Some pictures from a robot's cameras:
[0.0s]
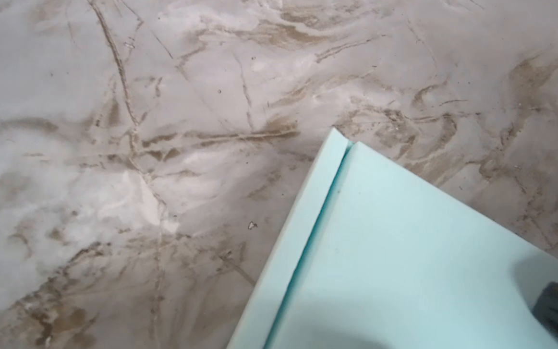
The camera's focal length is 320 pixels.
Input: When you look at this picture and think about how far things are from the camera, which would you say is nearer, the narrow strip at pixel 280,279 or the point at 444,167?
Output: The narrow strip at pixel 280,279
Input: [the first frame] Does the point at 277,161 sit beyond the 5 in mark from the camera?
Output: Yes
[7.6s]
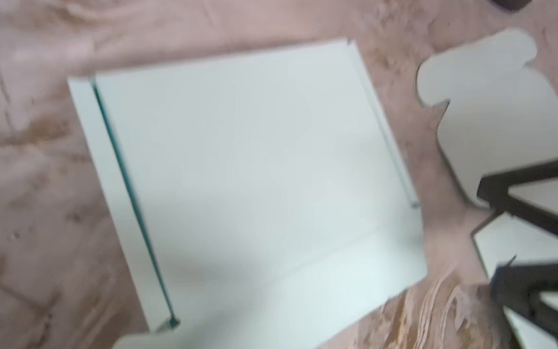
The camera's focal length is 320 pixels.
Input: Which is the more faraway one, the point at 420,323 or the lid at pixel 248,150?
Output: The point at 420,323
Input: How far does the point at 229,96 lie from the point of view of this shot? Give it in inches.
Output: About 6.7 in
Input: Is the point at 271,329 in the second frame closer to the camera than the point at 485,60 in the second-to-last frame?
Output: Yes
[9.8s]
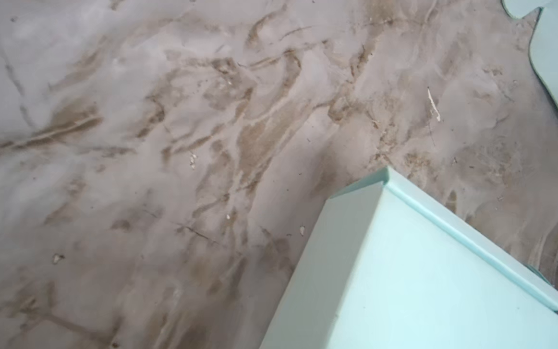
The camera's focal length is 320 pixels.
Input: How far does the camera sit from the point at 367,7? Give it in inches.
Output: About 7.8 in
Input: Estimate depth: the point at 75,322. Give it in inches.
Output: About 4.3 in
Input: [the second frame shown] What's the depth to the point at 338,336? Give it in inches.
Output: About 7.8 in
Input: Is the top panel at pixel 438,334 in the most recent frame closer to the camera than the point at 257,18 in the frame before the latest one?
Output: Yes
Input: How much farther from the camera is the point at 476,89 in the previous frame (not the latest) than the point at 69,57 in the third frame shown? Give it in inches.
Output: 8.1 in
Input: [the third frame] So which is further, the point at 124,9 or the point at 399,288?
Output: The point at 124,9
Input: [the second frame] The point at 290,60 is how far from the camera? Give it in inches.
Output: About 7.9 in
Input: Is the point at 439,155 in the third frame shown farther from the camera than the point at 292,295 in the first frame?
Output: Yes
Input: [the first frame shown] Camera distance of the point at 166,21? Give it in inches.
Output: About 7.0 in
